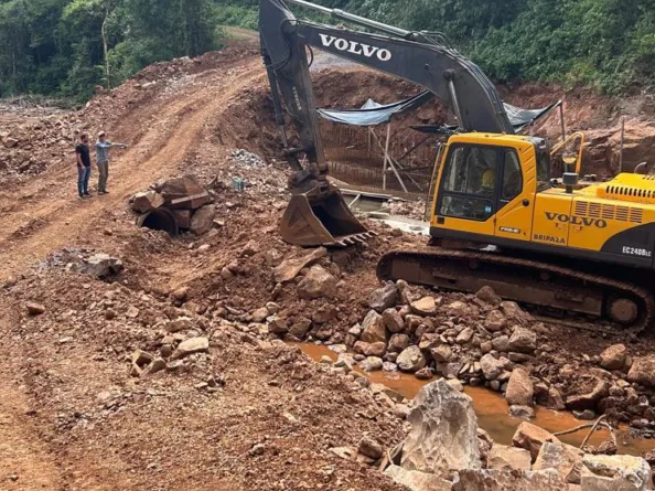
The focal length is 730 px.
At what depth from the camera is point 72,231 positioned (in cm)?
1227

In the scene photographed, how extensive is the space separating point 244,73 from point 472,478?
22.4 meters

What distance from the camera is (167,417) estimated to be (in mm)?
6105

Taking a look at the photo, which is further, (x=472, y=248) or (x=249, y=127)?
(x=249, y=127)

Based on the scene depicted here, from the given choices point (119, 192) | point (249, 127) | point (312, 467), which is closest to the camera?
point (312, 467)

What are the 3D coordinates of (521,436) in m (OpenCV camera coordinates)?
(1.72, 1.69, 6.82)

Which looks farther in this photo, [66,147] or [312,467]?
[66,147]

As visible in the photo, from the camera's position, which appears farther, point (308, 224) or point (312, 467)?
point (308, 224)

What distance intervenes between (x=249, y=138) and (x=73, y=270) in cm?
1104

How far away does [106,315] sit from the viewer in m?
8.61

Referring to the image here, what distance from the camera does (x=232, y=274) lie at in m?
10.8

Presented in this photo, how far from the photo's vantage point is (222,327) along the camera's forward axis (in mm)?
9107

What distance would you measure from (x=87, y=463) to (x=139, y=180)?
1064 centimetres

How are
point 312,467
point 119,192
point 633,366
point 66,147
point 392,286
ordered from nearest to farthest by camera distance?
point 312,467 < point 633,366 < point 392,286 < point 119,192 < point 66,147

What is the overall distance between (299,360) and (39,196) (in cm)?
876

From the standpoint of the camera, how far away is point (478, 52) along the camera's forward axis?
23.3 m

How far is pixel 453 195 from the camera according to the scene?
9791mm

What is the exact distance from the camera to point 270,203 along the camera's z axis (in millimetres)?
13755

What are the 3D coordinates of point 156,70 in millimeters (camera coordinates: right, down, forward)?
(-6409, -6552, 26698)

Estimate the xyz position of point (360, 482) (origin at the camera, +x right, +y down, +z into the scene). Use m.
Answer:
(0.21, 1.57, 5.05)

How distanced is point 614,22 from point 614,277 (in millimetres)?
12783

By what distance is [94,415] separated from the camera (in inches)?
245

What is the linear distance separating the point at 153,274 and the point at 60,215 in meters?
3.08
